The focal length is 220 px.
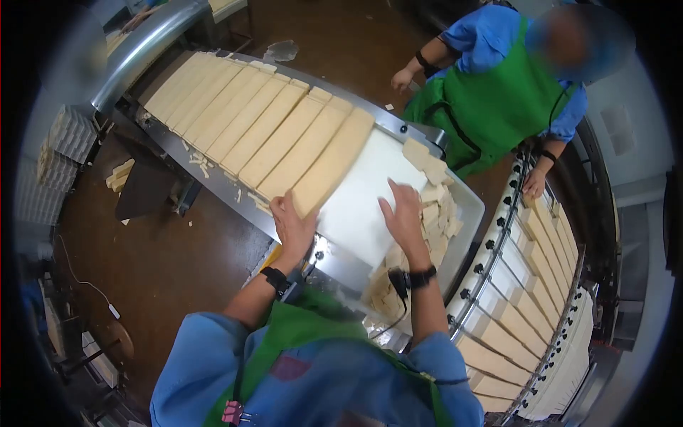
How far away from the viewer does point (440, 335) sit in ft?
1.23

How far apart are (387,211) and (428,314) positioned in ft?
0.77

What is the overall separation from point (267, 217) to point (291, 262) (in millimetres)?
183

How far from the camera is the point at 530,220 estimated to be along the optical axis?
0.68 metres

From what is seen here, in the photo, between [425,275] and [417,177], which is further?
[417,177]

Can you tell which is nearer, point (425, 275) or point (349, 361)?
point (349, 361)

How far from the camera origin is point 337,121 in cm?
59.9

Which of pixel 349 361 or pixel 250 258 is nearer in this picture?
pixel 349 361

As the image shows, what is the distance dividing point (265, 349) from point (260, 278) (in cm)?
19.9

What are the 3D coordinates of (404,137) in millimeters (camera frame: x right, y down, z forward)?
(180, -274, 665)

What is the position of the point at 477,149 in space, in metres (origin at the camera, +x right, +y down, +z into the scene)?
(0.462, -0.255, 0.662)

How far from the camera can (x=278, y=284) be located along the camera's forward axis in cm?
43.5

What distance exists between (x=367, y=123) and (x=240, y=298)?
1.902ft

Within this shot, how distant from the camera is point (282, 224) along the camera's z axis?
19.46 inches

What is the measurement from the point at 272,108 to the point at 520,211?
103.4 centimetres

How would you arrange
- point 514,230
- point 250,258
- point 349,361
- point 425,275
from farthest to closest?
1. point 250,258
2. point 514,230
3. point 425,275
4. point 349,361

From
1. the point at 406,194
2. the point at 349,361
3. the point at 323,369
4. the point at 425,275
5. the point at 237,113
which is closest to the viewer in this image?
the point at 323,369

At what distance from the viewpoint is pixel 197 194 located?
4.717 feet

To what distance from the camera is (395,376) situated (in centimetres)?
23.1

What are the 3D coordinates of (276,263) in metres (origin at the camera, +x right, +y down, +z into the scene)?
(-0.159, 0.093, 0.454)

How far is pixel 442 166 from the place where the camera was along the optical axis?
0.65 m

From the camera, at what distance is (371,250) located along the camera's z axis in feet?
1.96

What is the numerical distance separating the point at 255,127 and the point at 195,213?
4.164 feet
